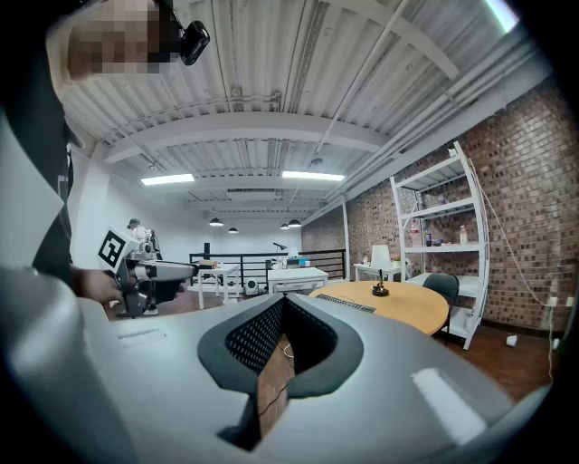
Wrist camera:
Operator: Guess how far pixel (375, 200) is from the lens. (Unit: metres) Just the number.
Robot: 2.712
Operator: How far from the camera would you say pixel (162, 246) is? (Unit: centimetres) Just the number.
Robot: 333.5
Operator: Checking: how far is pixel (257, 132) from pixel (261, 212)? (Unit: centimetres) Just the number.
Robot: 369.4
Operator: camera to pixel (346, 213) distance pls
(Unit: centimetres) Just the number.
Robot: 377.7
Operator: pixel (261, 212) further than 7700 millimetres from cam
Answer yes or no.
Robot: No
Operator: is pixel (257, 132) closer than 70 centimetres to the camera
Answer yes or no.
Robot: No
